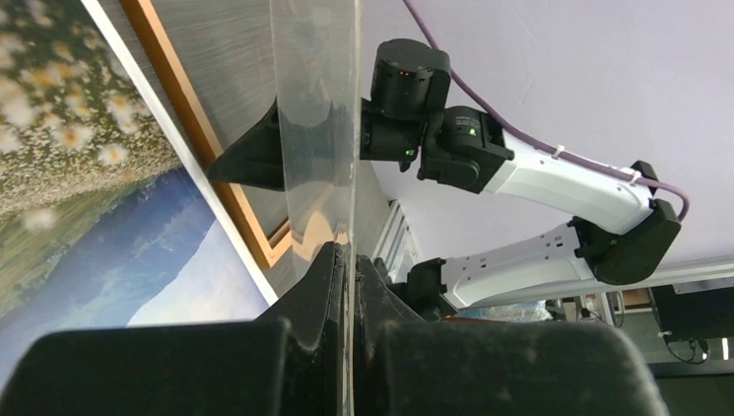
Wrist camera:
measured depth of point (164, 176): 15 in
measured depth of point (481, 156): 16 in
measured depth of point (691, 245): 34 in
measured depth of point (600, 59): 29 in
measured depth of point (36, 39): 12 in
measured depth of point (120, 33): 15 in
